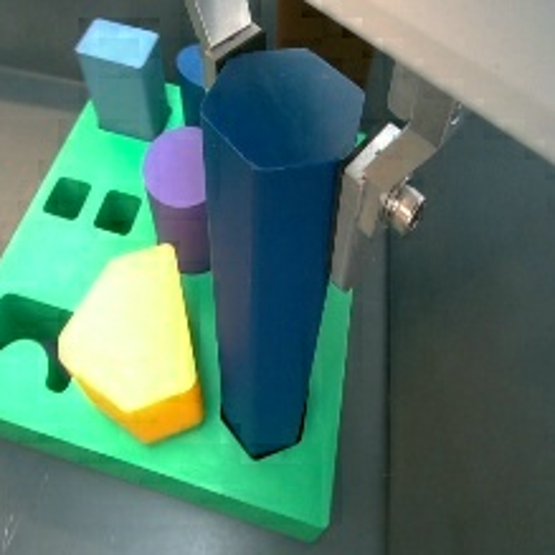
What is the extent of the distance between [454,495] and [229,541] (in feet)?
0.449

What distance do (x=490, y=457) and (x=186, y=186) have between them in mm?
208

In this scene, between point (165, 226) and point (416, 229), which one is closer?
point (165, 226)

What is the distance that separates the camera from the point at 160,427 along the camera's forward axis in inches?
7.73

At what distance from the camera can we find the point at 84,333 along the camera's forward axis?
18.5cm

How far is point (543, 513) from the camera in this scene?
0.640 ft

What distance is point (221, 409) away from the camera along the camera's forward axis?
218 millimetres

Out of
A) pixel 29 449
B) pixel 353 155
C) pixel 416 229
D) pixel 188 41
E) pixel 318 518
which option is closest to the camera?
pixel 353 155

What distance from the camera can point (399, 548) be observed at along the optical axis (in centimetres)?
24.0

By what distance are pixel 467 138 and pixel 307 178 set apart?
25.7cm

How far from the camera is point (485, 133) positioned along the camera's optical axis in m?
0.309

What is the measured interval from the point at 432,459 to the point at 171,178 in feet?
0.671

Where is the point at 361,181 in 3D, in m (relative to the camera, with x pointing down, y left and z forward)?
(-0.020, -0.023, 0.111)

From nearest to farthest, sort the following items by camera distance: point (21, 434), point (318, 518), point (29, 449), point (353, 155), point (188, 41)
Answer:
1. point (353, 155)
2. point (318, 518)
3. point (21, 434)
4. point (29, 449)
5. point (188, 41)

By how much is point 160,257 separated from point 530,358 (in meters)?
0.211

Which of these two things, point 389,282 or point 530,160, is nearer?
point 530,160

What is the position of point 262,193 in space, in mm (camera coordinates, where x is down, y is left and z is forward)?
(-18, 4, 116)

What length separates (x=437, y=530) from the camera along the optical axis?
0.227m

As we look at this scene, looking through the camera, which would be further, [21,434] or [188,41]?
[188,41]

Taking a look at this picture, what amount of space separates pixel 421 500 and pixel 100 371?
0.194m

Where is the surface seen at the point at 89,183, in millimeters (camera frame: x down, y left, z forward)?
(-52, 138, 289)

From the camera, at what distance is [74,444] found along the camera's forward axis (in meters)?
0.215

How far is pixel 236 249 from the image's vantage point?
13.9 cm
